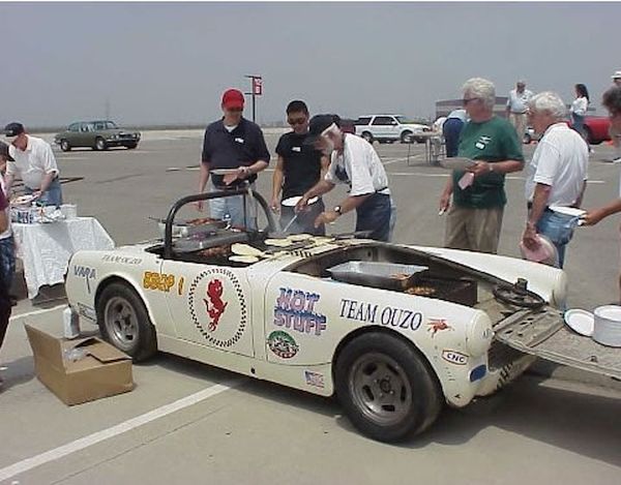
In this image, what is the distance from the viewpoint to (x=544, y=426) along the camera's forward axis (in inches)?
143

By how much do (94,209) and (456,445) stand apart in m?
10.4

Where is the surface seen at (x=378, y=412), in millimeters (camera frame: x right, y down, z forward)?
(348, 870, 3467)

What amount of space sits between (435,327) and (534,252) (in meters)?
1.70

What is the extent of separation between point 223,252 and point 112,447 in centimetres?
153

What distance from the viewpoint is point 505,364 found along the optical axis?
3459 mm

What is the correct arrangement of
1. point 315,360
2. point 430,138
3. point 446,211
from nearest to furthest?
1. point 315,360
2. point 446,211
3. point 430,138

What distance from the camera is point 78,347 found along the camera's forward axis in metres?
4.32

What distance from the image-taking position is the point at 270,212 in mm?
5312

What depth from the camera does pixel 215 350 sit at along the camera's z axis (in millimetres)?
4043

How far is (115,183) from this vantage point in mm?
17109

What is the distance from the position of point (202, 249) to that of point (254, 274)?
0.89 meters

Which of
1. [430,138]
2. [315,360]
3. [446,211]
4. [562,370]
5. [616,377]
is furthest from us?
[430,138]

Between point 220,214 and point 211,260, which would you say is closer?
point 211,260

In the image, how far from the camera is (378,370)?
3406 millimetres

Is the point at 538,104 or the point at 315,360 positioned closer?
the point at 315,360

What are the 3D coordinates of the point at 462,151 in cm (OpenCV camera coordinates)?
(113, -68, 506)

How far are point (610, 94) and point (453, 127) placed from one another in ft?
15.4

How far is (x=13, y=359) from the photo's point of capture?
4965 mm

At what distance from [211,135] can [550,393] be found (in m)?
3.59

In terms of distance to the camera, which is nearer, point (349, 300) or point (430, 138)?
point (349, 300)

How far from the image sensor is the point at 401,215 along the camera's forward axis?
1091cm

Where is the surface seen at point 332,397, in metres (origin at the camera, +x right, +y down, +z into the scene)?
(0.13, 0.91, 3.96)
